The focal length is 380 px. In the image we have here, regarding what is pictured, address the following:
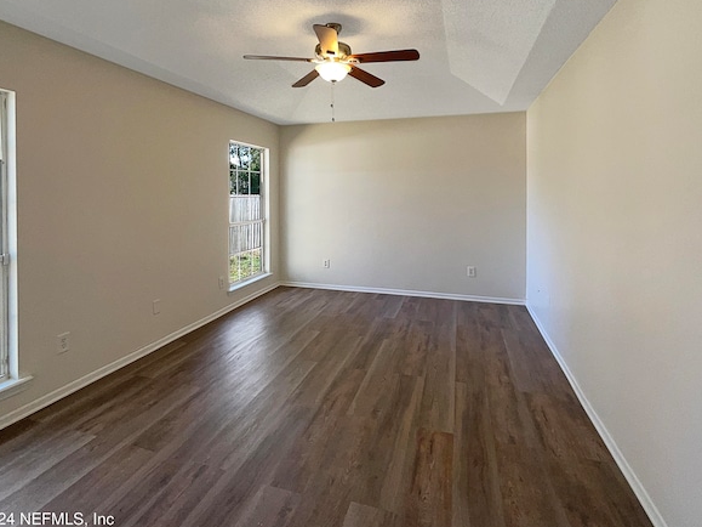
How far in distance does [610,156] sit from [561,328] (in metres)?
1.62

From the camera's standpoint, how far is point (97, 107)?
290cm

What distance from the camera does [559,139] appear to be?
10.4 feet

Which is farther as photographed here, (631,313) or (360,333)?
(360,333)

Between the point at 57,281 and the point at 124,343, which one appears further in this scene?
the point at 124,343

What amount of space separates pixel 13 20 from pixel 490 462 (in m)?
3.79

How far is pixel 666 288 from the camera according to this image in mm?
1553

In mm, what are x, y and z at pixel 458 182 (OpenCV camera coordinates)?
(1482, -1109, 5128)

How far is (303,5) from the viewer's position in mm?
2458

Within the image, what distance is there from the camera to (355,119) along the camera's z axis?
5.33m

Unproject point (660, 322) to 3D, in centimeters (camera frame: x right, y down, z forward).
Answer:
(132, 25, 161)

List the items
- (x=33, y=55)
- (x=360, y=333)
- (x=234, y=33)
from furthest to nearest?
1. (x=360, y=333)
2. (x=234, y=33)
3. (x=33, y=55)

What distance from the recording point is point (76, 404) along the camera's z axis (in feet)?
8.67

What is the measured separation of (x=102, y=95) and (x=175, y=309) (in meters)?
2.02

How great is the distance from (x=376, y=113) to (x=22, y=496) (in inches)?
189

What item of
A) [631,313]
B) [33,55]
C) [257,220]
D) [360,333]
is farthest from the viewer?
[257,220]

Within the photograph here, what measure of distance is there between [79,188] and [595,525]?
12.1ft

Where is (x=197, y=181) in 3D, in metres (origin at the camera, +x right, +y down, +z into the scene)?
(-1.66, -0.89, 4.06)

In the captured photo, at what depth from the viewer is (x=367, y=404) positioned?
8.65 ft

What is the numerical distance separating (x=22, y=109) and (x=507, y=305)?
5198 mm

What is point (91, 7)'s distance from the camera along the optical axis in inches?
90.3

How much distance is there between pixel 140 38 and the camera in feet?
8.82
